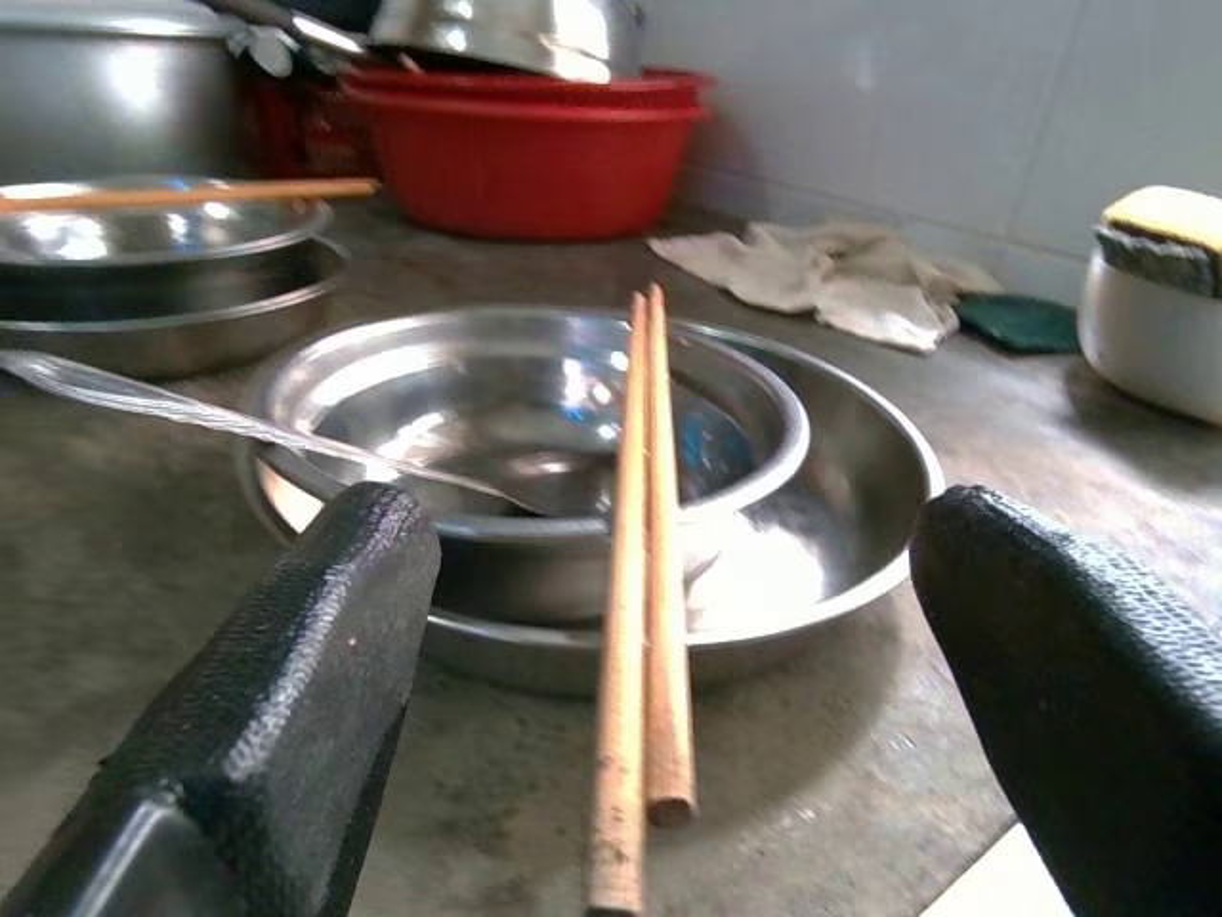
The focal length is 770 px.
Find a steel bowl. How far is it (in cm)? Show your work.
Position in the image: (569, 39)
Edge pixels: (371, 41), (640, 41)
Apparent span = 640 − 371 = 269 px
True span ≈ 18.8 cm
Depth = focal length × true span ÷ apparent span = 770 × 18.8 ÷ 269 = 53.8 cm
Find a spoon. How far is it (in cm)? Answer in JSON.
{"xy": [545, 495], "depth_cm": 24.1}
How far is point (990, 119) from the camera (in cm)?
49.7
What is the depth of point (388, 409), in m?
0.238
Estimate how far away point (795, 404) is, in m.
0.214
